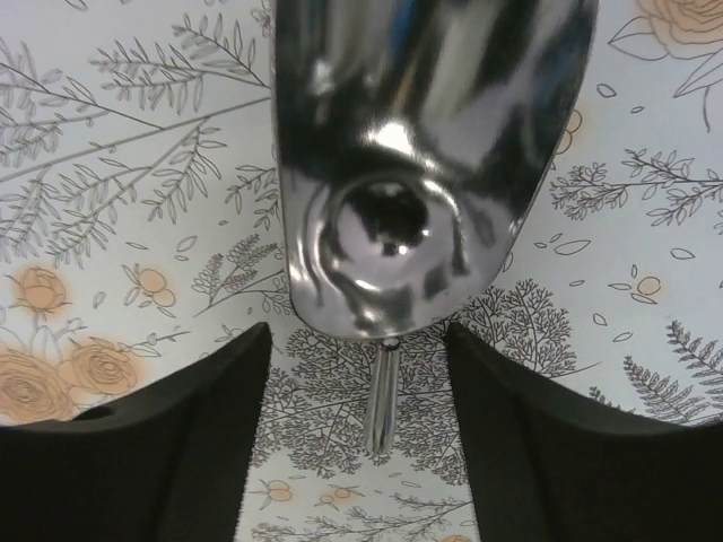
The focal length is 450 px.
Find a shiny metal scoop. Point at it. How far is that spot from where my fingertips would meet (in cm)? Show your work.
Where the fingertips would meet: at (357, 333), depth ≈ 14.9 cm
Shiny metal scoop: at (423, 110), depth ≈ 10.7 cm
Ahead = object depth - fingertip depth = 10.7 - 14.9 = -4.2 cm
Right of the fingertips ≈ 1.6 cm
Down from the fingertips ≈ -5.9 cm
Straight-line distance = √(ahead² + right² + down²) = √((-4.2)² + 1.6² + (-5.9)²) = 7.4 cm
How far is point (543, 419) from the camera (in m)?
0.073
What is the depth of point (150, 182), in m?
0.143
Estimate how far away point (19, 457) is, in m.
0.045
